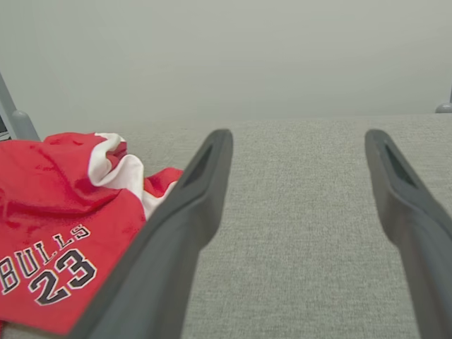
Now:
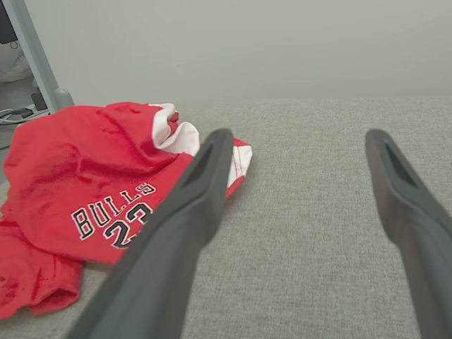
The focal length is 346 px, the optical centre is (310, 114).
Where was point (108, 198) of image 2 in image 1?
[39, 243]
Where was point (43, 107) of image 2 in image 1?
[3, 129]
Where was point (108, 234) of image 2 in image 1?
[33, 287]
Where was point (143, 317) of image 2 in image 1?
on the gripper
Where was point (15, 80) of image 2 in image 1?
out of view
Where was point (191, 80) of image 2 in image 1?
[156, 99]
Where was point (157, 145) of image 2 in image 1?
[95, 182]
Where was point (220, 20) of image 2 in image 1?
[184, 38]
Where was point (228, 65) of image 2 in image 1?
[194, 83]
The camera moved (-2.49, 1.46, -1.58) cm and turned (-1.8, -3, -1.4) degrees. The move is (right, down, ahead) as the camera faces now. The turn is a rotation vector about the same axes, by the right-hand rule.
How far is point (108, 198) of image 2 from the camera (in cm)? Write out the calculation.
Match in image 1: (39, 243)
Lens distortion: too large to triangulate
Depth: about 26.9 cm
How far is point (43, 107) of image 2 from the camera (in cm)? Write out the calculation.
Match in image 1: (3, 129)
Lens distortion: too large to triangulate
Depth: about 121.7 cm
